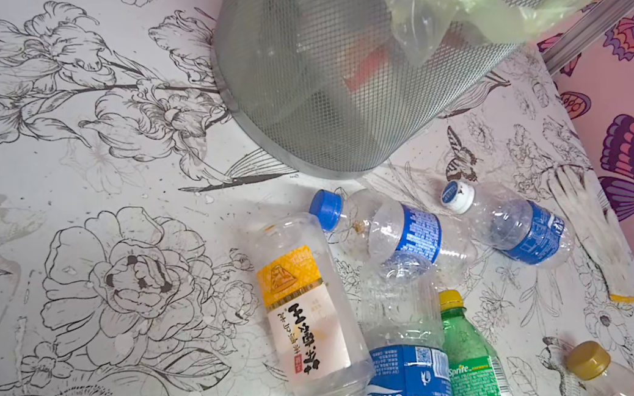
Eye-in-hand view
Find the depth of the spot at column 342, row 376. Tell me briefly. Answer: 256mm from the camera.
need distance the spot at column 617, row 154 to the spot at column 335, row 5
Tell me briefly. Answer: Roughly 724mm.
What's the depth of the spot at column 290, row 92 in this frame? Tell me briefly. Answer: The camera is 332mm from the spot at column 290, row 92.
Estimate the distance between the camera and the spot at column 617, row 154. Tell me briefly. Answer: Close to 748mm.
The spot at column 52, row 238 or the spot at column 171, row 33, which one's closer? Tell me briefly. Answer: The spot at column 52, row 238, it seems.
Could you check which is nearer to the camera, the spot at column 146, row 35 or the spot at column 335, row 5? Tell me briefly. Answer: The spot at column 335, row 5 is the nearer one.
